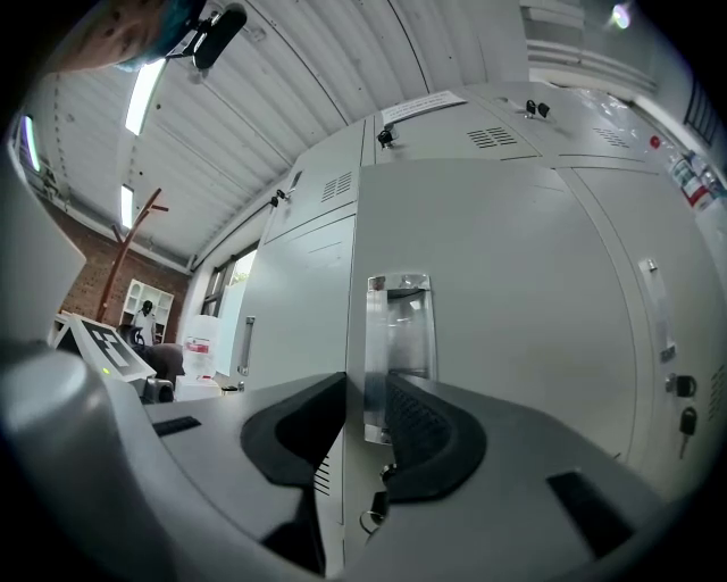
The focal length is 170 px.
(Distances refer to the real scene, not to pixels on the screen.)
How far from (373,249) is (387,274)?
25 mm

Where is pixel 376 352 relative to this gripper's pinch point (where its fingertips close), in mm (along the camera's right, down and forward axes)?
(15, -11, 3)

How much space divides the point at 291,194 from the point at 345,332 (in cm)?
41.5

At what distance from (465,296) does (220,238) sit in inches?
137.45

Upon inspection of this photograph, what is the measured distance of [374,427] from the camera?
0.315ft

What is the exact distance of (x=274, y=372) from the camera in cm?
21.7

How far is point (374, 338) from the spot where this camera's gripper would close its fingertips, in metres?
0.03

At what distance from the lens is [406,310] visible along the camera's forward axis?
0.12 m

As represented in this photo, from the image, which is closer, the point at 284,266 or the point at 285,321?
the point at 285,321

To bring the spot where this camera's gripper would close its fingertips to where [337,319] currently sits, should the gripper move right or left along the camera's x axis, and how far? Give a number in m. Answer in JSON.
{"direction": "left", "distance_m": 0.024}

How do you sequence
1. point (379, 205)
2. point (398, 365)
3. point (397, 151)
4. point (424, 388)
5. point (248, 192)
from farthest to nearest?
1. point (248, 192)
2. point (397, 151)
3. point (379, 205)
4. point (398, 365)
5. point (424, 388)

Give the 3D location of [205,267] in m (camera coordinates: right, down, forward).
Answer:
(-3.419, -0.464, 2.875)

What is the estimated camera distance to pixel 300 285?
0.817 ft

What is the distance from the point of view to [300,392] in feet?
0.24

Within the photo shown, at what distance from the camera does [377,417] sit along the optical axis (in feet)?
0.32

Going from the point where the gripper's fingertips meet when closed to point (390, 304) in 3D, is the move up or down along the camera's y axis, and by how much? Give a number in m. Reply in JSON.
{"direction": "up", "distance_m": 0.043}

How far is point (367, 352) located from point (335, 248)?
17.1cm

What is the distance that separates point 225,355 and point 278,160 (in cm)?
238.0

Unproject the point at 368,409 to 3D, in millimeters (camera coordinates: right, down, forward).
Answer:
(3, 80, 101)

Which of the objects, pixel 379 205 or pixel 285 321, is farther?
pixel 285 321

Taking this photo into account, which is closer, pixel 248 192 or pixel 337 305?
pixel 337 305

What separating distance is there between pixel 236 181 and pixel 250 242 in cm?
98.5

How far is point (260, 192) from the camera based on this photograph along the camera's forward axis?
178.4 cm

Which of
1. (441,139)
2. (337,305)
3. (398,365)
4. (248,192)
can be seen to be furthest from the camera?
(248,192)

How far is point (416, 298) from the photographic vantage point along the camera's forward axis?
0.12 m

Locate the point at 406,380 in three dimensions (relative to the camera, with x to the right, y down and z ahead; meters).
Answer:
(0.025, 0.055, 0.095)

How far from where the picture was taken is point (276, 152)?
1.37 meters
